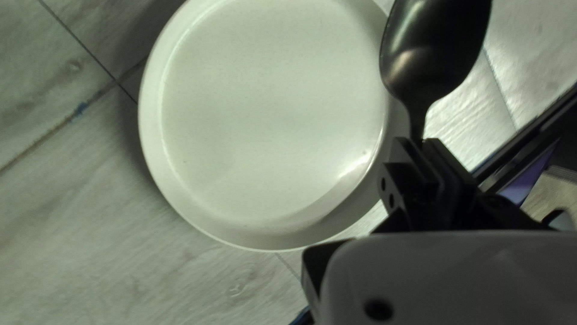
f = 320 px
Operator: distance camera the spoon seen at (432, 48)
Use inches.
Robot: 5.4 in.
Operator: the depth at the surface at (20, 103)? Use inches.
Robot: 9.8 in.
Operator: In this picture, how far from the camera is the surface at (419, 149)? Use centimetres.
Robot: 14.0 cm.
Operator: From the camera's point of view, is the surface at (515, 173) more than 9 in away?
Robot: Yes.
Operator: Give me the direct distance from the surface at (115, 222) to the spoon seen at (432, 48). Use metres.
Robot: 0.281 m.
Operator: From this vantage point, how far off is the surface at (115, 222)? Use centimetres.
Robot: 28.7 cm.
